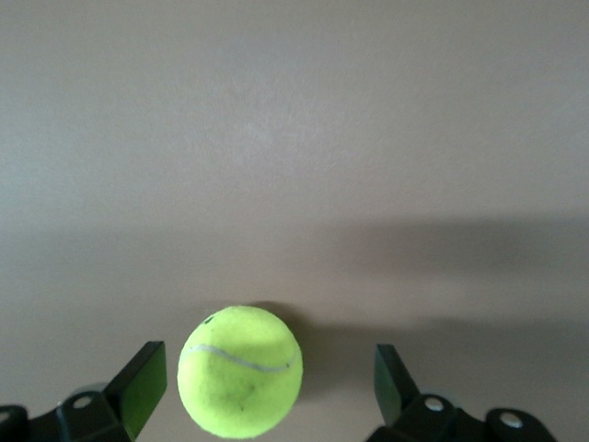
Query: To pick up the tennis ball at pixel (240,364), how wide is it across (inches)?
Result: 2.5 inches
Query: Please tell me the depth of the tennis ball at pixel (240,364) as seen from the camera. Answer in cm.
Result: 16.7 centimeters
